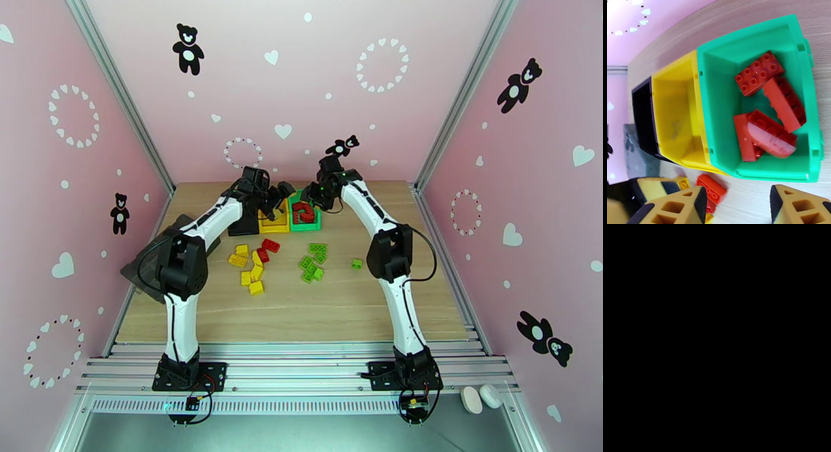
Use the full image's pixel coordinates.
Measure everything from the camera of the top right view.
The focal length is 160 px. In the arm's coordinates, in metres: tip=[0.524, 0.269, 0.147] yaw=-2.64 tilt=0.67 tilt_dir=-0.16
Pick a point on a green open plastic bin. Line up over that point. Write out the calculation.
Green open plastic bin: pixel (718, 81)
Going straight down, the gripper lands at: (782, 151)
Gap right in the picture ≈ -0.074 m
Gap up in the picture ≈ 0.082 m
Picture right, in the arm's axes = (cos(yaw), sin(yaw)) = (cos(-2.64), sin(-2.64)) = (-0.877, -0.481)
Picture up, in the arm's axes = (-sin(yaw), cos(yaw)) = (0.481, -0.877)
Move = gap right × picture right + gap up × picture up = -0.074 × (-0.877, -0.481) + 0.082 × (0.481, -0.877) = (0.104, -0.036) m
Goal = tip + move = (0.524, 0.269) + (0.104, -0.036) = (0.628, 0.233) m
Length of the move = √(0.104² + (-0.036)²) = 0.110 m
Lined up already (within 0.02 m)? 0.110 ≥ 0.02, so no
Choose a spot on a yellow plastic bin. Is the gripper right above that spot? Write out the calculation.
Yellow plastic bin: pixel (675, 110)
Going straight down, the gripper lands at: (782, 151)
Gap right in the picture ≈ -0.192 m
Gap up in the picture ≈ 0.044 m
Picture right, in the arm's axes = (cos(yaw), sin(yaw)) = (cos(-2.64), sin(-2.64)) = (-0.877, -0.481)
Picture up, in the arm's axes = (-sin(yaw), cos(yaw)) = (0.481, -0.877)
Move = gap right × picture right + gap up × picture up = -0.192 × (-0.877, -0.481) + 0.044 × (0.481, -0.877) = (0.190, 0.054) m
Goal = tip + move = (0.524, 0.269) + (0.190, 0.054) = (0.714, 0.323) m
Length of the move = √(0.190² + 0.054²) = 0.198 m
Lined up (within 0.02 m)? 0.198 ≥ 0.02, so no
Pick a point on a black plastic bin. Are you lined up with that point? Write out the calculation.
Black plastic bin: pixel (642, 110)
Going straight down, the gripper lands at: (782, 151)
Gap right in the picture ≈ -0.312 m
Gap up in the picture ≈ 0.043 m
Picture right, in the arm's axes = (cos(yaw), sin(yaw)) = (cos(-2.64), sin(-2.64)) = (-0.877, -0.481)
Picture up, in the arm's axes = (-sin(yaw), cos(yaw)) = (0.481, -0.877)
Move = gap right × picture right + gap up × picture up = -0.312 × (-0.877, -0.481) + 0.043 × (0.481, -0.877) = (0.294, 0.112) m
Goal = tip + move = (0.524, 0.269) + (0.294, 0.112) = (0.818, 0.381) m
Length of the move = √(0.294² + 0.112²) = 0.315 m
Lined up (within 0.02 m)? 0.315 ≥ 0.02, so no
